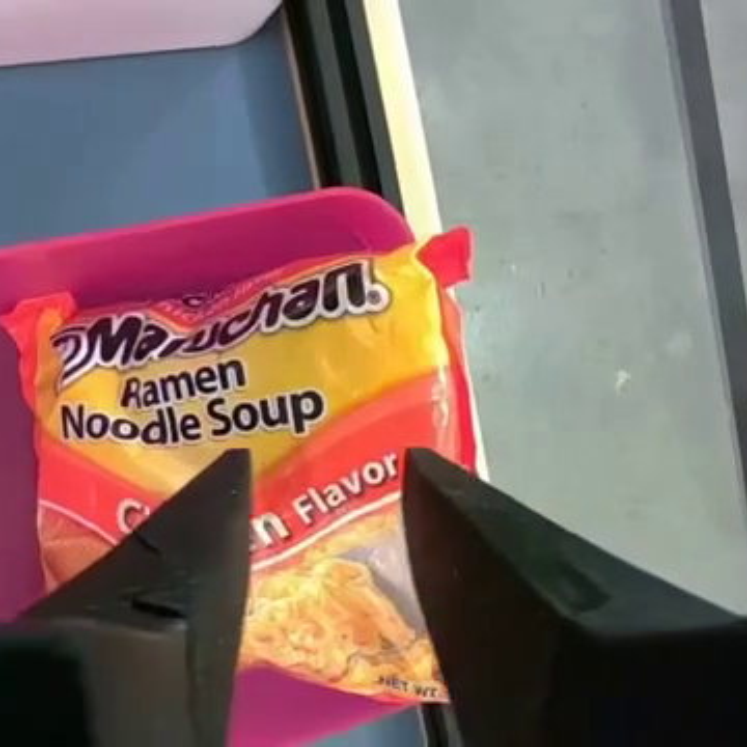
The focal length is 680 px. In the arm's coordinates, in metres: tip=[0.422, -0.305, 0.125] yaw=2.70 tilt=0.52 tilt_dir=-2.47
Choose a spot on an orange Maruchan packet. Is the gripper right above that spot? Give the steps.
Orange Maruchan packet: pixel (297, 366)
Spot straight below the gripper: (300, 484)
Offset right in the picture ≈ 0.000 m
Offset up in the picture ≈ 0.023 m
Picture right, in the arm's axes = (cos(yaw), sin(yaw)) = (cos(2.70), sin(2.70)) = (-0.904, 0.427)
Picture up, in the arm's axes = (-sin(yaw), cos(yaw)) = (-0.427, -0.904)
Move = offset right * picture right + offset up * picture up = 0.000 * (-0.904, 0.427) + 0.023 * (-0.427, -0.904) = (-0.010, -0.021) m
Goal = tip + move = (0.422, -0.305) + (-0.010, -0.021) = (0.412, -0.326) m
Distance to move = sqrt((-0.010)^2 + (-0.021)^2) = 0.023 m
Lined up (within 0.02 m)? 0.023 >= 0.02, so no
